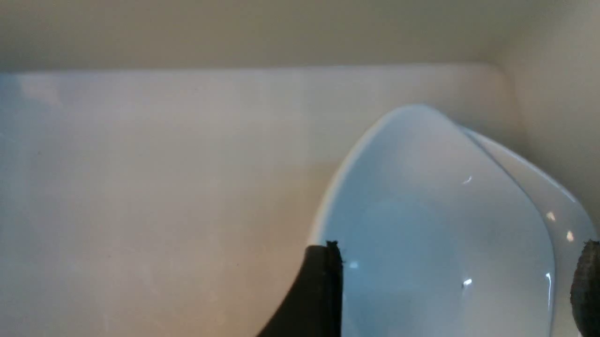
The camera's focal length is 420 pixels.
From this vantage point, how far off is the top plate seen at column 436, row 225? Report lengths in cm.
Around 21.6 cm.

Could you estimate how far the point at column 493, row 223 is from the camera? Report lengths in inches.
Around 8.3 in.

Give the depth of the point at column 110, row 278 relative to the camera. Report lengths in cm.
Around 21.1 cm.

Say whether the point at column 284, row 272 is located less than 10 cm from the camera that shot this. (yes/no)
No.

